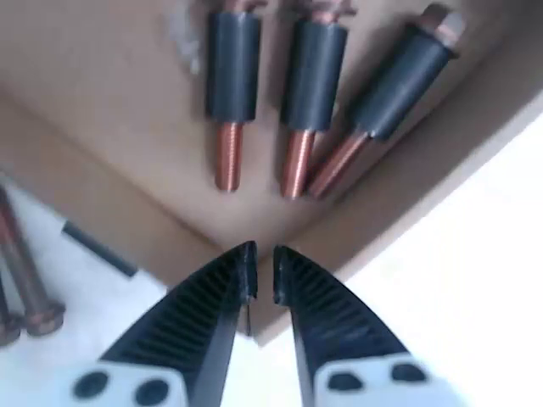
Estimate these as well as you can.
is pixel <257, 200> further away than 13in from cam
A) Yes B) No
B) No
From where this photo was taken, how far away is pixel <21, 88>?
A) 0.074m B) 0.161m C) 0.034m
B) 0.161m
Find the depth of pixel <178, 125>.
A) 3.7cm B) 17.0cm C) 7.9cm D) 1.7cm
B) 17.0cm
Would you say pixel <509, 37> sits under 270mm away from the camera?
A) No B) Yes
B) Yes
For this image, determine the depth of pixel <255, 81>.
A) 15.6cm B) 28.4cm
A) 15.6cm
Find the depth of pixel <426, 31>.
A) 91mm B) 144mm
B) 144mm
